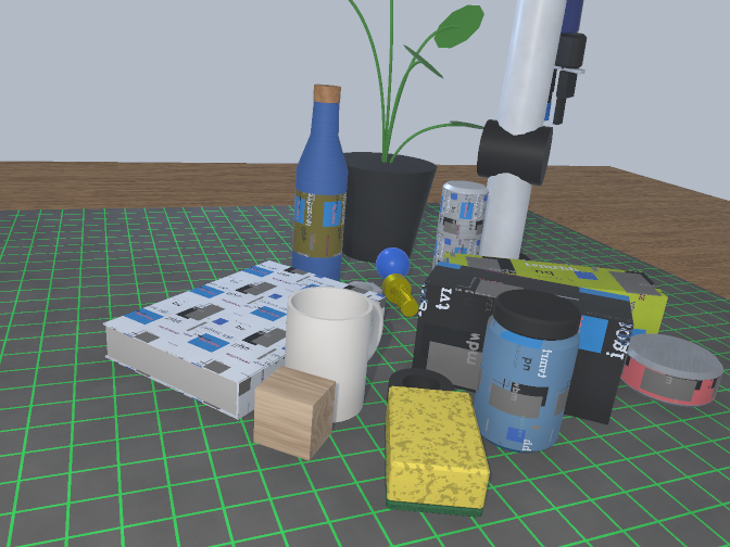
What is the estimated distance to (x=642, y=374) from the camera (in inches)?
22.31

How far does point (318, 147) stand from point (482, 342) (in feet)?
0.977

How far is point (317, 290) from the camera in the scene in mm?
516

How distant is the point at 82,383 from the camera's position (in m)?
0.511

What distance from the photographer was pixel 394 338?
0.641m

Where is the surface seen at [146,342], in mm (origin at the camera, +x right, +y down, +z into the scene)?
(-181, 57, 518)

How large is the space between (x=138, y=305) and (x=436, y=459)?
395mm

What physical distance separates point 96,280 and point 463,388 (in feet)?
1.426

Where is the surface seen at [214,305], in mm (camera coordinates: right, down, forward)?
(-144, 31, 598)

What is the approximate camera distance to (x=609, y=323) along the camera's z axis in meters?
0.496

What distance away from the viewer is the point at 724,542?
405 millimetres

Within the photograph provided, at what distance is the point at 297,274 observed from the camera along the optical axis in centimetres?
69.6

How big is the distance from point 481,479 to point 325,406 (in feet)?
0.398

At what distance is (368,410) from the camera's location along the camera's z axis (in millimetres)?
511

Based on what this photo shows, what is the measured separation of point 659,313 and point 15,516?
588 mm

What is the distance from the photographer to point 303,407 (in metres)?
0.432

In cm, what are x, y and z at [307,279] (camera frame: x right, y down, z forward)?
(-6.2, 0.6, 68.3)

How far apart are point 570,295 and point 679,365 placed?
123 mm
